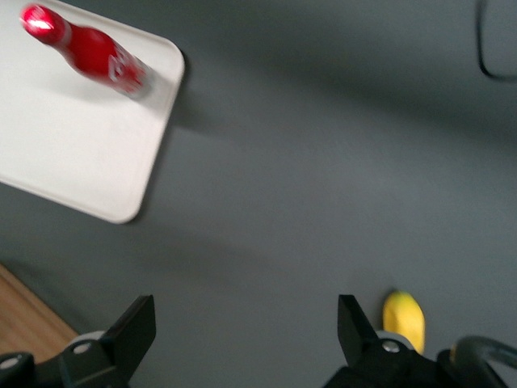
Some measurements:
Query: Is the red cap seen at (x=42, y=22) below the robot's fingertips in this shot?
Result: no
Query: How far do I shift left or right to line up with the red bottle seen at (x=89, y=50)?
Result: 16.1 cm left
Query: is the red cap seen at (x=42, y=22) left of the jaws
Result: yes
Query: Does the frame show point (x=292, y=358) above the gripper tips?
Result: no
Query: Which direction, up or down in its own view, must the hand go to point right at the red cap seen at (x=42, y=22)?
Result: up
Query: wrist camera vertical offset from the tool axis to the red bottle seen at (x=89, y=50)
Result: 17.4 cm up
